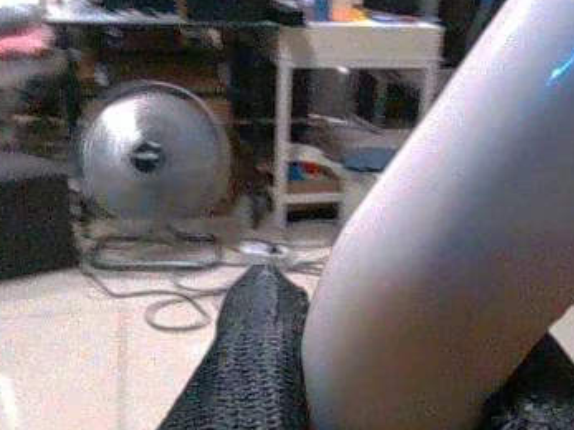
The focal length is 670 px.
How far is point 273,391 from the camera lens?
0.07 meters

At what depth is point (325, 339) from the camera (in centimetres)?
6.8

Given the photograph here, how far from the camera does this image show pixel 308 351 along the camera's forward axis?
0.07 meters

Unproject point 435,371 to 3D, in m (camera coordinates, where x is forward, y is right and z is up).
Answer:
(0.063, 0.014, -0.015)

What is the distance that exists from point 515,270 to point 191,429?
3.3 cm

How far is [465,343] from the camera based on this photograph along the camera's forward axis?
0.203ft

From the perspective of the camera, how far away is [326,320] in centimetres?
6.8

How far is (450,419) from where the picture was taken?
0.07 meters

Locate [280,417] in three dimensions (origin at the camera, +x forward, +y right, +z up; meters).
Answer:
(0.061, -0.001, -0.019)

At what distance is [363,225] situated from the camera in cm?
6.8

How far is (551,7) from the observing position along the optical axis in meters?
0.06

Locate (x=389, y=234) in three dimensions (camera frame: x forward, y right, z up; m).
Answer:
(0.064, 0.010, -0.002)

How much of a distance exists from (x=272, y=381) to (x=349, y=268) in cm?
1.4

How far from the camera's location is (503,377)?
2.56 inches
